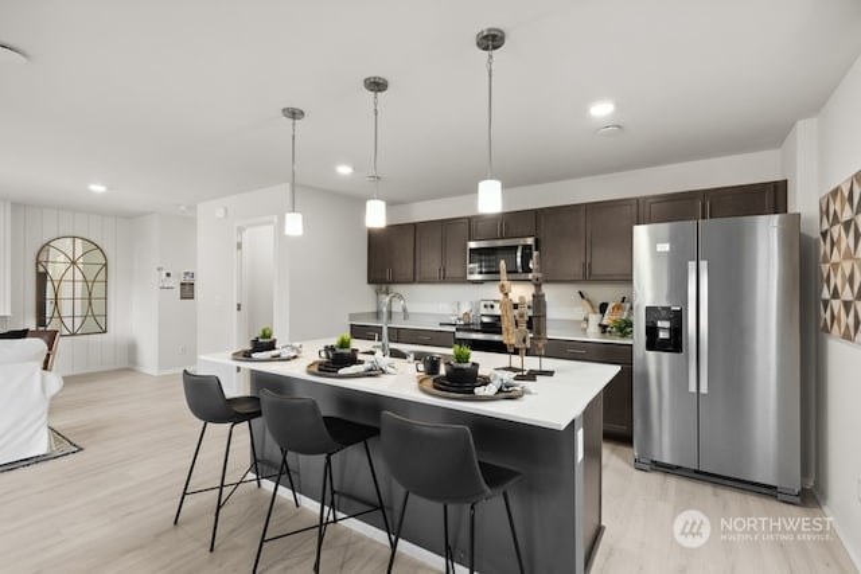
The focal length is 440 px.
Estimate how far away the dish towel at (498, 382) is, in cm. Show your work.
Edges: (473, 392), (530, 388)
Actual size: about 22.9 cm
Apparent size = sqrt((530 - 473)^2 + (392 - 388)^2) = 57 px
Distance = focal length * actual size / apparent size = 440 * 22.9 / 57 = 176.8 cm
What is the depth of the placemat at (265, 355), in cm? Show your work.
Edges: (231, 356), (299, 356)
Actual size: about 39.1 cm
Apparent size = 299 - 231 = 68 px
Distance = focal length * actual size / apparent size = 440 * 39.1 / 68 = 253.0 cm
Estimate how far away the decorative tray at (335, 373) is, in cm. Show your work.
Edges: (306, 367), (382, 374)
Actual size: about 37.7 cm
Apparent size = sqrt((382 - 306)^2 + (374 - 367)^2) = 76 px
Distance = focal length * actual size / apparent size = 440 * 37.7 / 76 = 218.3 cm
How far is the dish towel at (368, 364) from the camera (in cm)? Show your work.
Edges: (337, 371), (396, 368)
Actual size: about 29.3 cm
Apparent size = sqrt((396 - 337)^2 + (371 - 368)^2) = 59 px
Distance = focal length * actual size / apparent size = 440 * 29.3 / 59 = 218.5 cm
